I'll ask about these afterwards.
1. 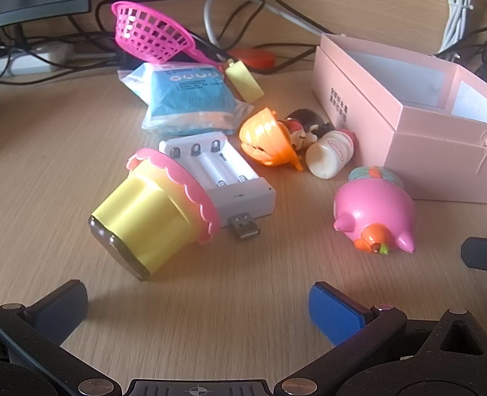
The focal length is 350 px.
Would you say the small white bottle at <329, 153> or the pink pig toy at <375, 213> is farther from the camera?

the small white bottle

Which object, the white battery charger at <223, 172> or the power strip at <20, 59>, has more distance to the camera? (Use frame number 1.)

the power strip

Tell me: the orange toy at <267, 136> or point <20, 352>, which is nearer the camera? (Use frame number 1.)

point <20, 352>

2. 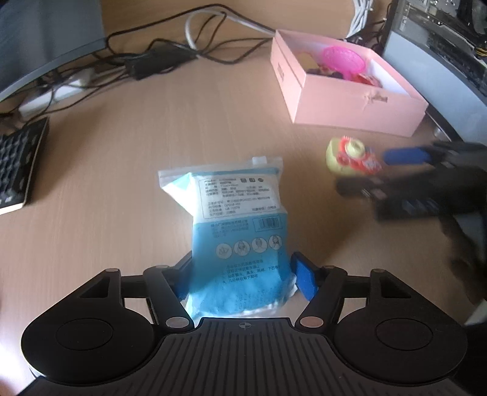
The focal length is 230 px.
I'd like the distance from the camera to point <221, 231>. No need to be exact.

5 inches

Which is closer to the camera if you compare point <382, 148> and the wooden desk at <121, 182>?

the wooden desk at <121, 182>

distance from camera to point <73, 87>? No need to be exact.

12 inches

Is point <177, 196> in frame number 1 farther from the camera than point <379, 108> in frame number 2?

no

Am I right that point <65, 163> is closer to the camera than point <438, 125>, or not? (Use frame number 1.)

no

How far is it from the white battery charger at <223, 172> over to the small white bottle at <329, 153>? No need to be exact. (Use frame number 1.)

3 inches

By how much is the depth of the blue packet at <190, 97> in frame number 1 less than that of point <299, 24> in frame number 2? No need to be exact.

5 inches

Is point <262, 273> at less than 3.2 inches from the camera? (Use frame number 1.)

no

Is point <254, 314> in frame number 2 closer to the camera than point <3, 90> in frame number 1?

yes

